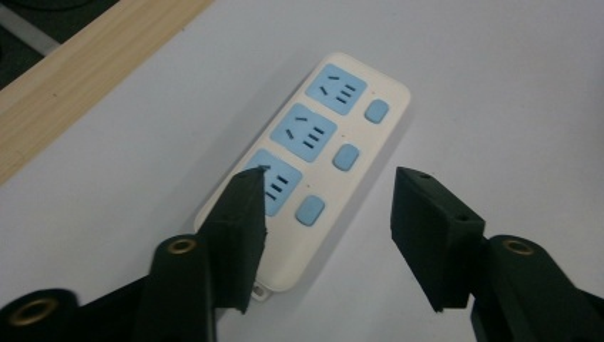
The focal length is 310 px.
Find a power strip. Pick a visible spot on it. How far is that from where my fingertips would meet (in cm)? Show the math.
Where the fingertips would meet: at (328, 191), depth: about 11.4 cm
Power strip: at (318, 147), depth: about 20.1 cm
Forward = object depth - fingertip depth = 20.1 - 11.4 = 8.7 cm
Right of the fingertips: about 0.1 cm
Down from the fingertips: about -2.3 cm
Distance = sqrt(forward^2 + right^2 + down^2) = sqrt(8.7^2 + 0.1^2 + (-2.3)^2) = 9.0 cm
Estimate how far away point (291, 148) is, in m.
0.200
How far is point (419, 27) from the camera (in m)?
0.280
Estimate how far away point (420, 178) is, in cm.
9.5
